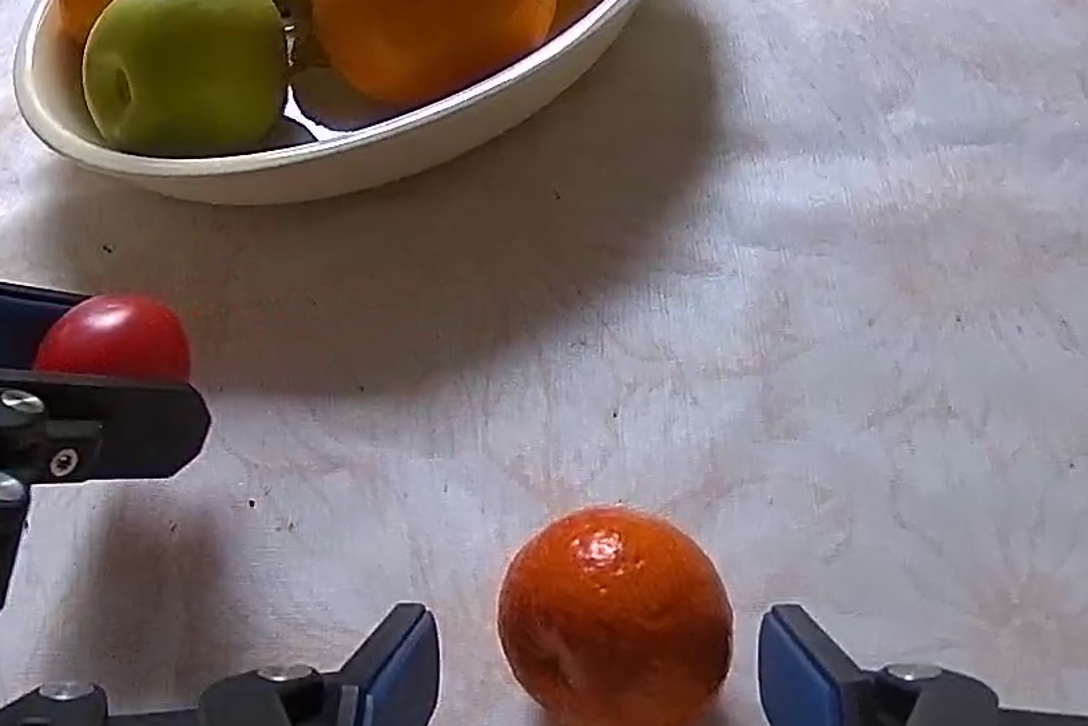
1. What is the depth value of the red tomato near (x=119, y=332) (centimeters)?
17.6 centimeters.
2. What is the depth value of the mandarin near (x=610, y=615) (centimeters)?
13.2 centimeters.
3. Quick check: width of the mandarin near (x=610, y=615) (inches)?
1.4 inches.
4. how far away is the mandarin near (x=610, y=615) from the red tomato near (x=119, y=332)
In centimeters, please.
11.1 centimeters.
